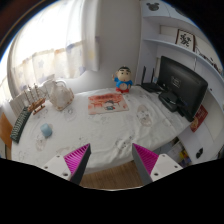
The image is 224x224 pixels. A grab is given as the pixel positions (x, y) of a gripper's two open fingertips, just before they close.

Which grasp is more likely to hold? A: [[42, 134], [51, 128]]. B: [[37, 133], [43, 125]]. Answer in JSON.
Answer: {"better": "A", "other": "slips"}

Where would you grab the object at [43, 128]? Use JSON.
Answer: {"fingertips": [[41, 134], [50, 126]]}

